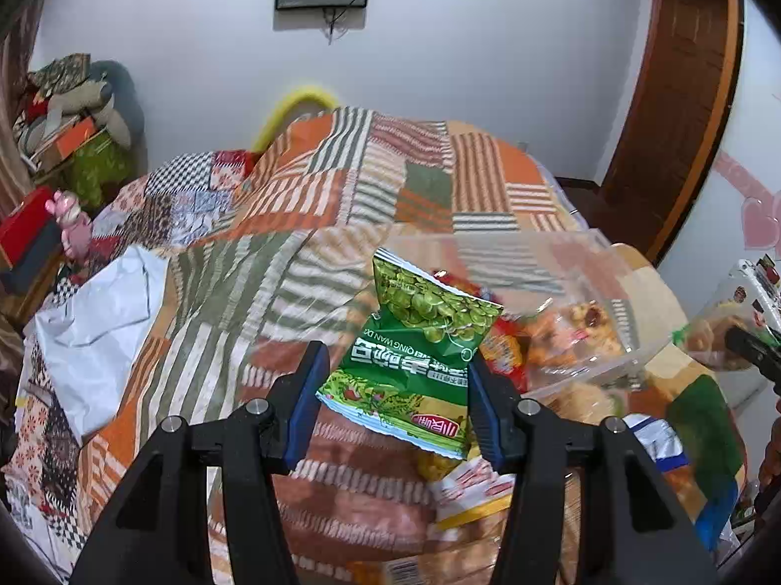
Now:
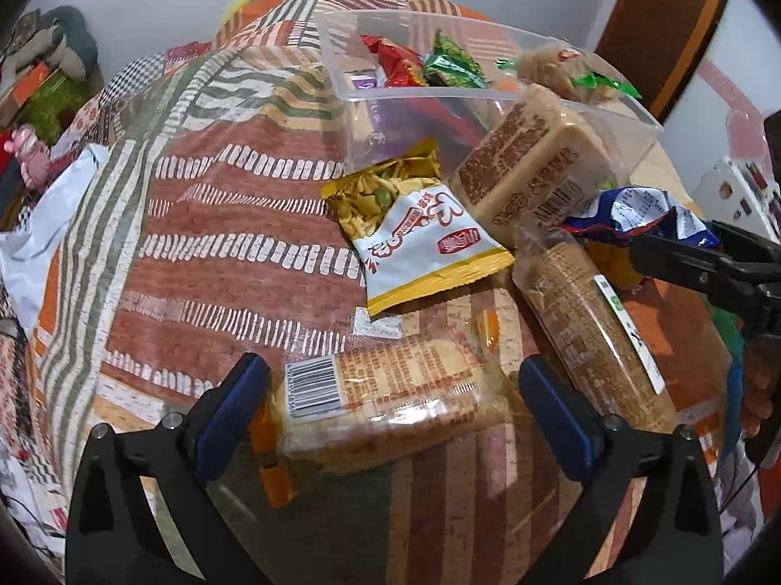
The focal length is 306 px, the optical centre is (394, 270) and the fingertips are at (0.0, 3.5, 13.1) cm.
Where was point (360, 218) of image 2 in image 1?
[434, 466]
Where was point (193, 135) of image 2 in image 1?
[274, 346]
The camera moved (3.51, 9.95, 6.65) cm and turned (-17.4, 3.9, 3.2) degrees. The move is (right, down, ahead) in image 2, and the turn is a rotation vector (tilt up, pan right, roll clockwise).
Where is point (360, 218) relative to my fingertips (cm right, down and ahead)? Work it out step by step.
Same point in image 1: (434, 466)
Lens distortion: too large to triangulate
Estimated depth ≈ 14.2 cm
Right of the camera = (x - centre x) · depth / focal length = (360 - 394) · 14.2 / 306 = -1.6 cm
Down from the camera = (y - centre y) · depth / focal length = (218 - 270) · 14.2 / 306 = -2.4 cm
From the fingertips = (right, down, depth) - fingertips = (-1.6, -2.4, 14.2) - (0.0, 3.5, 13.1) = (-1.6, -5.9, 1.1) cm
Would the fingertips close on that exact spot? no
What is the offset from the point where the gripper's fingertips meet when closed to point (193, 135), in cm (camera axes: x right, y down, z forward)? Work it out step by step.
Same point in image 1: (274, 346)
Lens distortion: too large to triangulate
Estimated depth ≈ 17.6 cm
Right of the camera ≈ -15.2 cm
Down from the camera ≈ -10.2 cm
From the fingertips = (right, down, depth) - fingertips = (-15.2, -10.2, 17.6) - (0.0, 3.5, 13.1) = (-15.2, -13.7, 4.5) cm
Would the fingertips close on that exact spot? no
